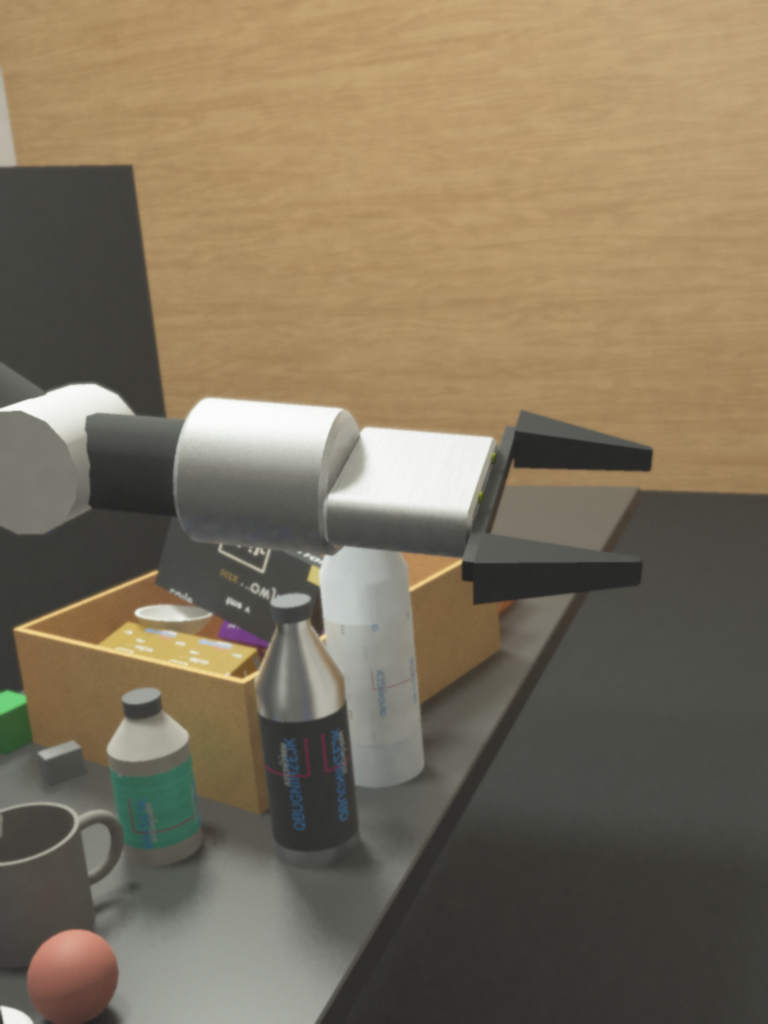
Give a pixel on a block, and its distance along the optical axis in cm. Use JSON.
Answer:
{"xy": [61, 763], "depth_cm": 107.3}

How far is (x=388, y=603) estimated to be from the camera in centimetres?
97.8

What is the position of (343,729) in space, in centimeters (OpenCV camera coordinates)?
(-3.1, 16.5, 89.2)

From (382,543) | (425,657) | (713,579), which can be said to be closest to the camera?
(382,543)

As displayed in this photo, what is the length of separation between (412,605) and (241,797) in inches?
10.24

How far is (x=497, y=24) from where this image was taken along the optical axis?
425.2 centimetres

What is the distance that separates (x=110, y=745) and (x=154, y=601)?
360mm

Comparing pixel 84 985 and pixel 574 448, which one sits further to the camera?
pixel 84 985

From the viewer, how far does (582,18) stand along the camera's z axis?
411.9cm

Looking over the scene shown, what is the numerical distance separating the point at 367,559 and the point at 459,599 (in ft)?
0.877

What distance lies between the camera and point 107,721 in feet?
3.546

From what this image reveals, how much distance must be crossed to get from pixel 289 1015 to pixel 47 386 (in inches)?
52.38

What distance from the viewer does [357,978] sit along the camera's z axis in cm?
79.3

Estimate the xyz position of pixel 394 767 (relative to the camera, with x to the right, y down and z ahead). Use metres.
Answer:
(0.009, 0.221, 1.014)

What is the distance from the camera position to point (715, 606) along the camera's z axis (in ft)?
10.628

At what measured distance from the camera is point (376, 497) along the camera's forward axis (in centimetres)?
47.9

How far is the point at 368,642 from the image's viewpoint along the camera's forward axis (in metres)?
0.982

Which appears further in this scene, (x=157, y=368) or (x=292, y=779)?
(x=157, y=368)
